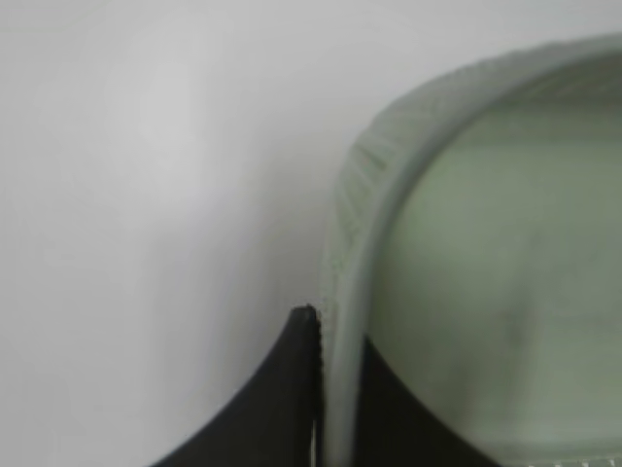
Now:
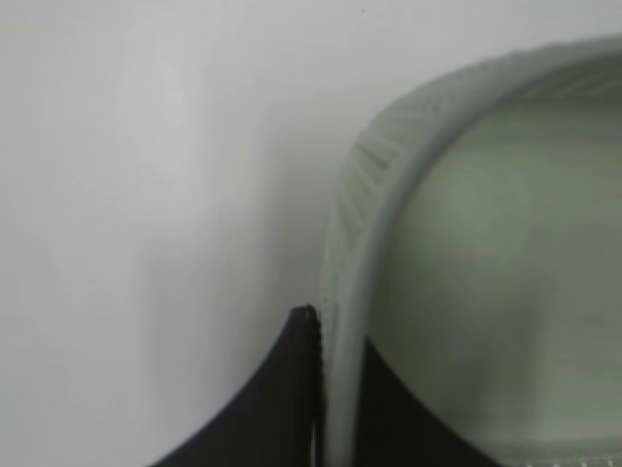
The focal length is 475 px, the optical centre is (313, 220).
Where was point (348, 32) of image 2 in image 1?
[303, 116]
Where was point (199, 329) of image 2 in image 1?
[174, 367]
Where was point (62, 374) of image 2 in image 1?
[53, 407]
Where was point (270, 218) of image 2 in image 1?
[237, 271]
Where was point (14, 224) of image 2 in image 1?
[13, 277]
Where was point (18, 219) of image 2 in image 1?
[17, 273]
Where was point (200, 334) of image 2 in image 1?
[175, 371]
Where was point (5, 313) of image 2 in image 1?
[4, 354]
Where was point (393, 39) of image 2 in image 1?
[341, 121]
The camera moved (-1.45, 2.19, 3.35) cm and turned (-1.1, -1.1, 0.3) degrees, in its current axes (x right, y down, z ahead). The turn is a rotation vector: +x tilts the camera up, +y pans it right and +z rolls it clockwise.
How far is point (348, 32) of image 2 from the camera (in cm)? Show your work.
In image 1: (303, 116)
Lens distortion: small
Corrected for the turn = (303, 116) rotated by (1.1, 1.1, -0.3) degrees = (312, 106)
Parallax in y = 106 − 32 = 74 px
Pixels from centre = 106 − 220 = -114 px
Depth = (focal length × move down − pixels from centre × move ahead) ÷ parallax = (475 × 2.19 − (-114) × 3.35) ÷ 74 = (1040.25 − (-381.9)) ÷ 74 = 1422.15 ÷ 74 = 19.2 cm
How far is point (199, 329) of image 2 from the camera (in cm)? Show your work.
In image 1: (174, 367)
Lens distortion: small
Corrected for the turn = (174, 367) rotated by (1.1, 1.1, -0.3) degrees = (185, 357)
Parallax in y = 357 − 329 = 28 px
Pixels from centre = 357 − 220 = 137 px
Depth = (focal length × move down − pixels from centre × move ahead) ÷ parallax = (475 × 2.19 − 137 × 3.35) ÷ 28 = (1040.25 − 458.95) ÷ 28 = 581.3 ÷ 28 = 20.8 cm
